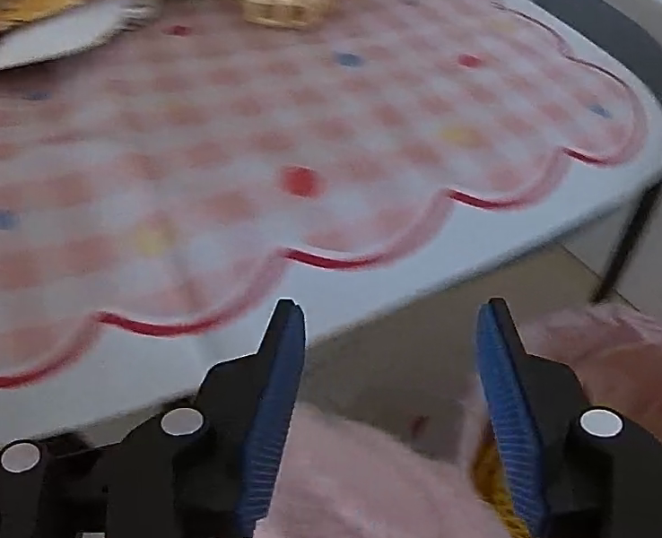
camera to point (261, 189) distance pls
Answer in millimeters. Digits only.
222
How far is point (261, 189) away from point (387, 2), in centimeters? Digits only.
21
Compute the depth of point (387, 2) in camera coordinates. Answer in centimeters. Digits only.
35
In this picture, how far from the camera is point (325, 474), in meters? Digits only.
0.18
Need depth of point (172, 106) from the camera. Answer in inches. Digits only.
10
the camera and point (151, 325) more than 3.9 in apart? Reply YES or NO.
YES
